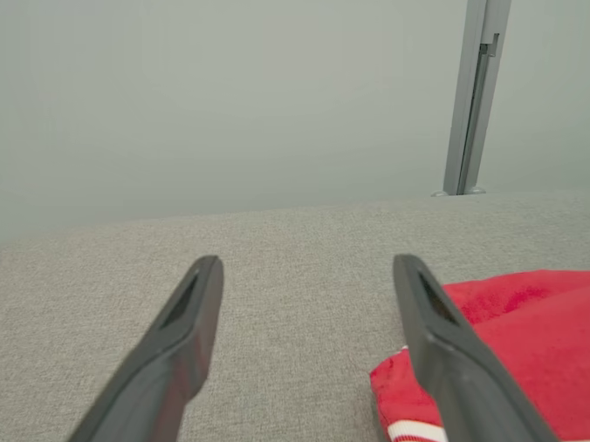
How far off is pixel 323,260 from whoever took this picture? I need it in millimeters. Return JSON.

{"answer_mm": 350}

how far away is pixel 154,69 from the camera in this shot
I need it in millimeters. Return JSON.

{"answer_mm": 658}

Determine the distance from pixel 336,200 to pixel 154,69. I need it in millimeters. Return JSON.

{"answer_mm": 360}

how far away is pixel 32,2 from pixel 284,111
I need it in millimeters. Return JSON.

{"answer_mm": 380}

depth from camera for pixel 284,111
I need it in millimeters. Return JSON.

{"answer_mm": 695}

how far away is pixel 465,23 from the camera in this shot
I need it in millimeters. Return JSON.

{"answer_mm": 647}

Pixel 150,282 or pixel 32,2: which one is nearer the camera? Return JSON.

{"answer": "pixel 150,282"}

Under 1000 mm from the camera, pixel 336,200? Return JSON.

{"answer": true}

